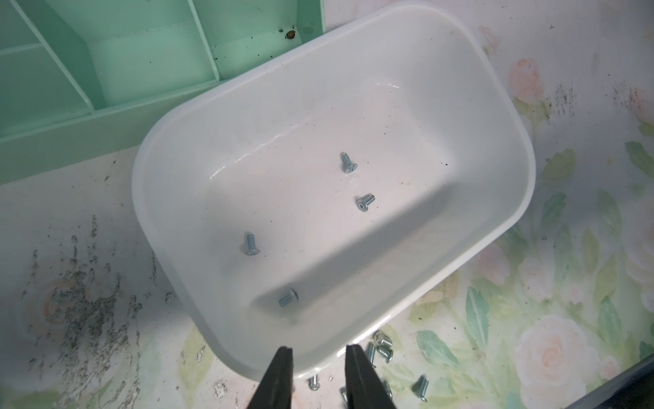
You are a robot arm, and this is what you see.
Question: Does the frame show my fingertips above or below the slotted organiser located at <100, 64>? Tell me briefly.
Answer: The fingertips appear below the slotted organiser located at <100, 64> in the frame.

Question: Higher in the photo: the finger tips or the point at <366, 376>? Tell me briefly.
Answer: The finger tips are higher in the photo.

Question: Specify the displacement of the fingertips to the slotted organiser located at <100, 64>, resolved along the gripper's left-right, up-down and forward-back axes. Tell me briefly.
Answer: Move 15.6 centimeters left, 10.5 centimeters up and 12.9 centimeters forward.

